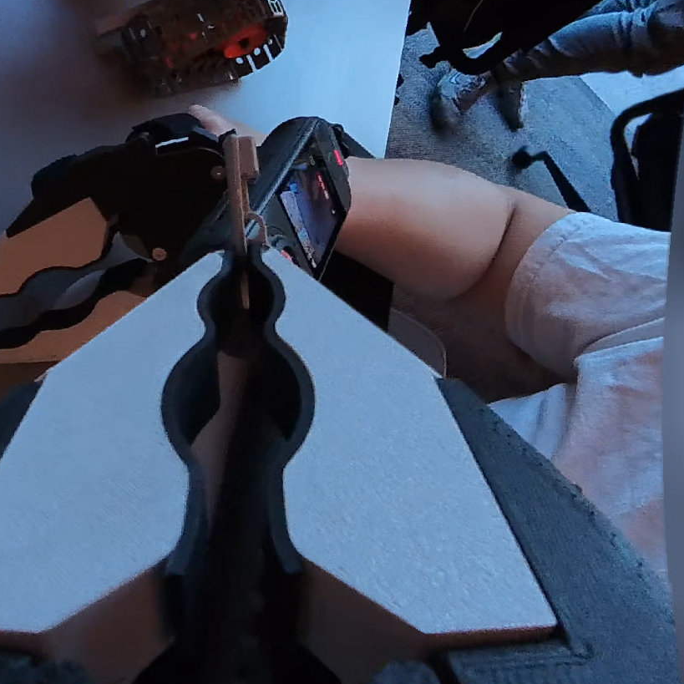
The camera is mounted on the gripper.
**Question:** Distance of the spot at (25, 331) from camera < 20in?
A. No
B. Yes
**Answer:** B. Yes

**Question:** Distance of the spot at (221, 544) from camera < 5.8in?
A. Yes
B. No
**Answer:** B. No

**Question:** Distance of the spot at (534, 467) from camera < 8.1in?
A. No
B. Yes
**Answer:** B. Yes

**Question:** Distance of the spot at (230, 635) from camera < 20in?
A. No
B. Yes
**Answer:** B. Yes

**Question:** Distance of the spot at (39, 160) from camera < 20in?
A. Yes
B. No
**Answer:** A. Yes

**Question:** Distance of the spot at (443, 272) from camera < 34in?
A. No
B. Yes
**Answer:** B. Yes

